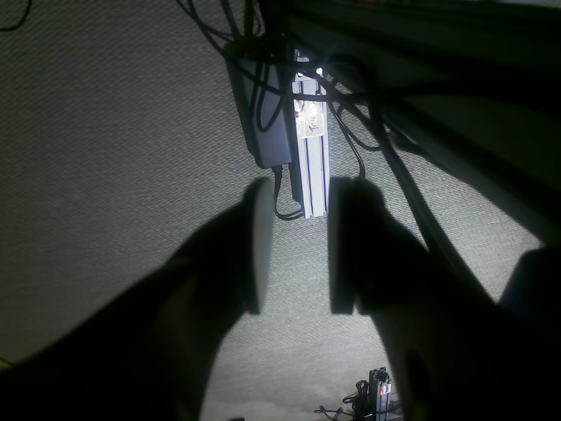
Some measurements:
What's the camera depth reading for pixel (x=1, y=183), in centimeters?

Approximately 63.1 cm.

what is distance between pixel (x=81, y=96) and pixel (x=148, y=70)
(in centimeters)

That's roughly 12.2 cm.

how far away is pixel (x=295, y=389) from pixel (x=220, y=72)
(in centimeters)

Somewhere around 109.7 cm.

